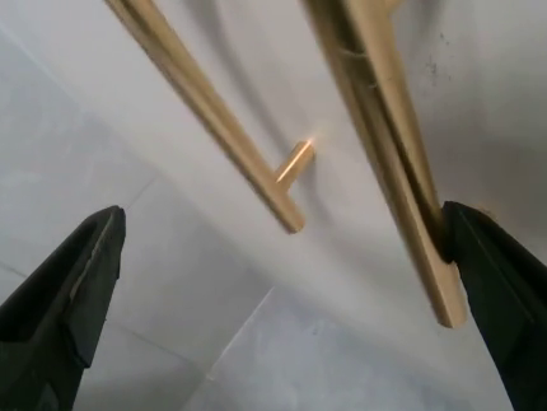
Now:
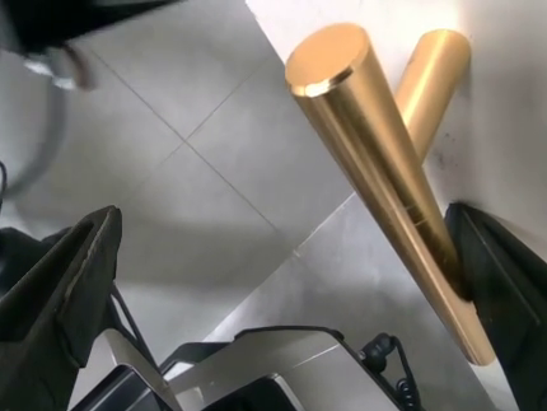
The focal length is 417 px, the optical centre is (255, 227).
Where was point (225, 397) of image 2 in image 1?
out of view
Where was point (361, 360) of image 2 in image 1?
out of view
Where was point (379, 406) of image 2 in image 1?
out of view
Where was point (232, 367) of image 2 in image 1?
out of view
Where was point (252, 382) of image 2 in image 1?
out of view
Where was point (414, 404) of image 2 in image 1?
out of view
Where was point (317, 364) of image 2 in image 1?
out of view
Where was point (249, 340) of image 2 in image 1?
out of view
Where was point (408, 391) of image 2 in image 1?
out of view
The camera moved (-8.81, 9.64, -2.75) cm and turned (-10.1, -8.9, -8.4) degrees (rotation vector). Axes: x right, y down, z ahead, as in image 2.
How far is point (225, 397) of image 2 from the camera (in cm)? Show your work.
Same point in image 1: out of view, so can't triangulate
Depth by eye: about 77.8 cm
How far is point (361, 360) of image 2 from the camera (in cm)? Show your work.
Same point in image 1: out of view, so can't triangulate
Depth by eye: about 75.9 cm
